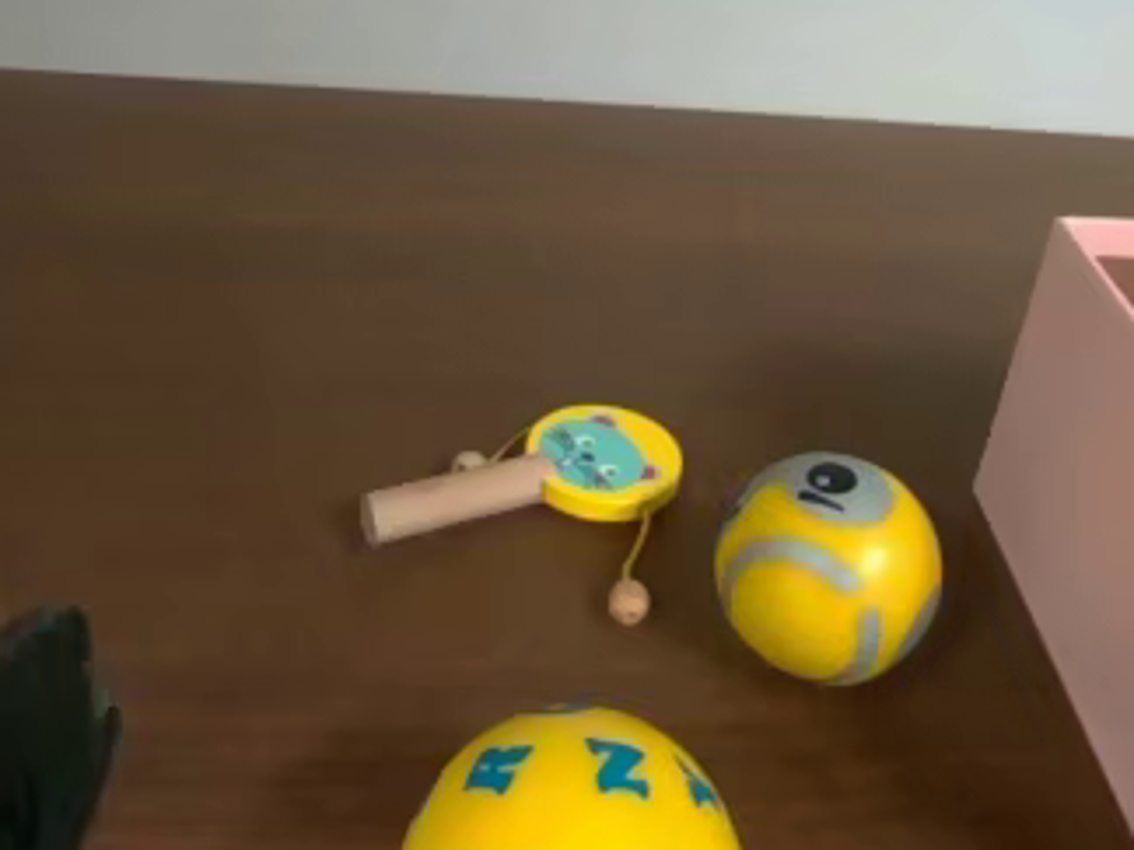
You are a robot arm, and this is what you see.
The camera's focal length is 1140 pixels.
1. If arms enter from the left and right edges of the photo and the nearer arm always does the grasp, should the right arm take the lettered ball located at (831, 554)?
Yes
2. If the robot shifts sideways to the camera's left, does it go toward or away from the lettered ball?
Away from
